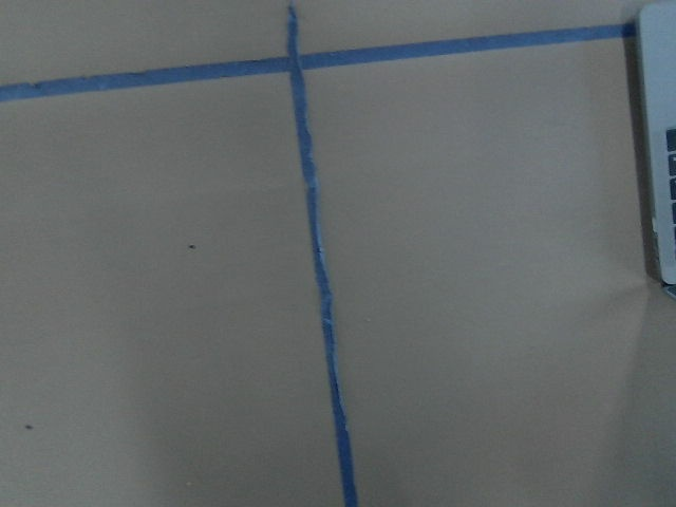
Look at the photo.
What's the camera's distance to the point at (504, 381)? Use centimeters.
37.5 cm
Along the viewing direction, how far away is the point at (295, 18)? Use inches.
13.0 in
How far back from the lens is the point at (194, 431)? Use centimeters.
34.1 cm
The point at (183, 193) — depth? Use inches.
12.9 in
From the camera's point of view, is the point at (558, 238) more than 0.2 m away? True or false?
true
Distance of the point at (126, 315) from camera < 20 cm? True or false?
false
